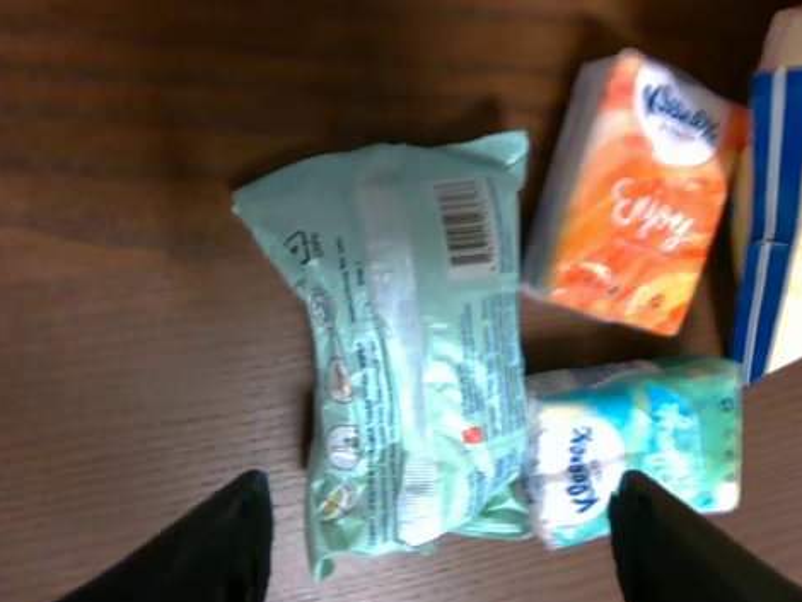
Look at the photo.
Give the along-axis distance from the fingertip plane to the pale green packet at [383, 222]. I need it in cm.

Something like 6.5 cm.

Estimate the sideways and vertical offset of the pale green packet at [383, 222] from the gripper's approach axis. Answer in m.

It's 0.013 m to the left and 0.030 m up in the gripper's frame.

